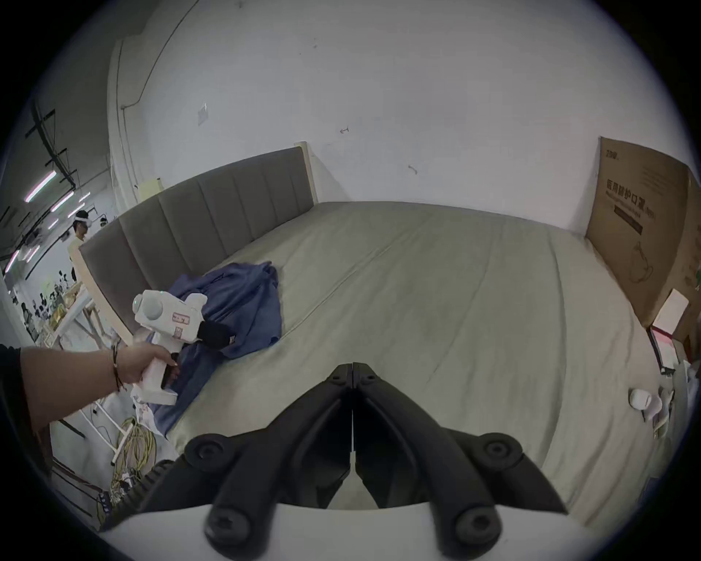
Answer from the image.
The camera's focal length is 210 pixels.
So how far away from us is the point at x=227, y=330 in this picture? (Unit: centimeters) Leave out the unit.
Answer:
37.4
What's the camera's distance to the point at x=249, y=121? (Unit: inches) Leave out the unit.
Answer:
41.5
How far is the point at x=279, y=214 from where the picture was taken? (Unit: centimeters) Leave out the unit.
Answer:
96.0
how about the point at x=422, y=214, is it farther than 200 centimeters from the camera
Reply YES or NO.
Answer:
NO
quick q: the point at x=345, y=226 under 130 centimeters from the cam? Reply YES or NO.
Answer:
YES
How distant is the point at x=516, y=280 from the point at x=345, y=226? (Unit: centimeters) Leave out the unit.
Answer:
60.9
